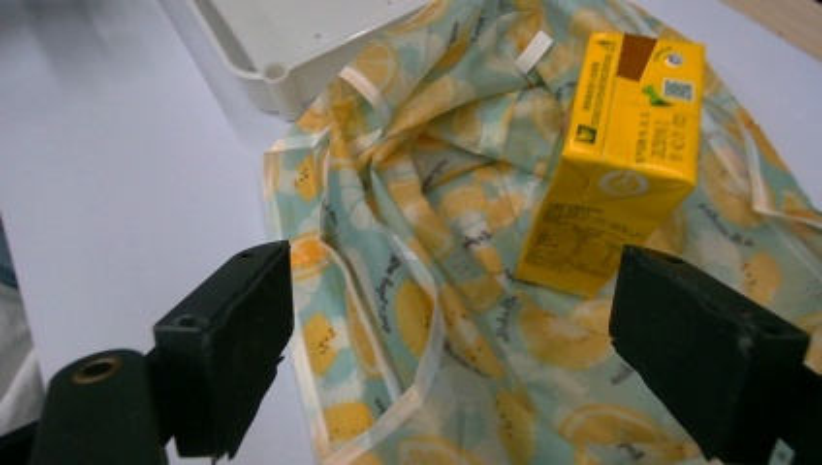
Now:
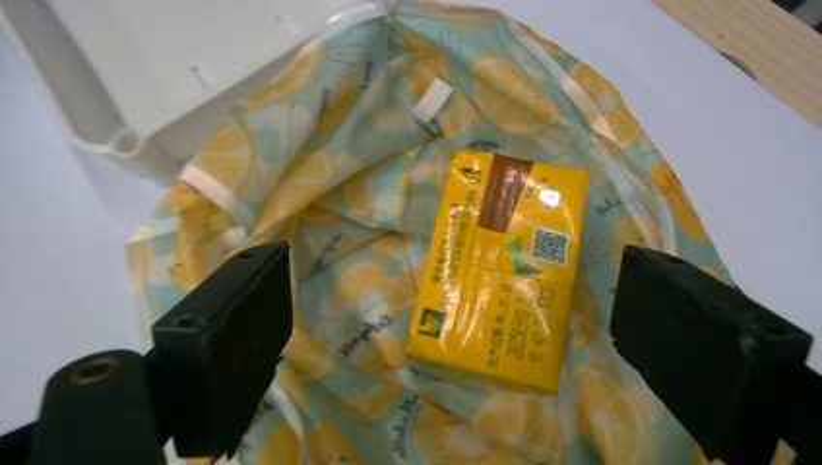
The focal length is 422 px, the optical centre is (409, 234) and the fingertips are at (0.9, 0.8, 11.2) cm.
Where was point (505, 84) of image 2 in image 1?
[602, 32]
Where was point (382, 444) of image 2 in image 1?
[487, 330]
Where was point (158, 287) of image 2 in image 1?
[284, 195]
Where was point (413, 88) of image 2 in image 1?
[516, 43]
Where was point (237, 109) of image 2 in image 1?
[381, 36]
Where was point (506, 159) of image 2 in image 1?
[635, 35]
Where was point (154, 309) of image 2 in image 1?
[280, 211]
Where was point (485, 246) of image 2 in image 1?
[624, 89]
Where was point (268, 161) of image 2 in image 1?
[408, 72]
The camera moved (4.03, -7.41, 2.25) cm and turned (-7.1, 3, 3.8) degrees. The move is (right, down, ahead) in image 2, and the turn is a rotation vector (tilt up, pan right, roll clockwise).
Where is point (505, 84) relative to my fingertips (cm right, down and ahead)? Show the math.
Match in image 1: (602, 32)
Lens distortion: small
With the camera's turn undone = (602, 32) rotated by (7.1, -3, -3.8) degrees = (573, -44)
Shift in y = -44 - 84 = -128 px
Pixels from centre = -44 - 234 = -278 px
Depth = (focal length * move down - pixels from centre * move ahead) / shift = (422 * (-7.41) - (-278) * 2.25) / (-128) = (-3127.02 - (-625.5)) / (-128) = -2501.52 / (-128) = 19.5 cm
Right of the camera = (x - centre x) * depth / focal length = (505 - 409) * 19.5 / 422 = 4.4 cm
Down from the camera = (y - centre y) * depth / focal length = (84 - 234) * 19.5 / 422 = -6.9 cm
Offset = (right, down, depth) - fingertips = (4.4, -6.9, 19.5) - (0.9, 0.8, 11.2) = (3.5, -7.7, 8.3) cm
Would the fingertips close on that exact spot? no
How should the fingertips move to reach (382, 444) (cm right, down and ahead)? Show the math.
Match in image 1: (487, 330)
Lens distortion: small
With the camera's turn undone = (487, 330) rotated by (7.1, -3, -3.8) degrees = (467, 271)
Shift in y = 271 - 444 = -173 px
Pixels from centre = 271 - 234 = 37 px
Depth = (focal length * move down - pixels from centre * move ahead) / shift = (422 * (-7.41) - 37 * 2.25) / (-173) = (-3127.02 - 83.25) / (-173) = -3210.27 / (-173) = 18.6 cm
Right of the camera = (x - centre x) * depth / focal length = (382 - 409) * 18.6 / 422 = -1.2 cm
Down from the camera = (y - centre y) * depth / focal length = (444 - 234) * 18.6 / 422 = 9.3 cm
Offset = (right, down, depth) - fingertips = (-1.2, 9.3, 18.6) - (0.9, 0.8, 11.2) = (-2.1, 8.5, 7.4) cm
Would the fingertips close on that exact spot? no
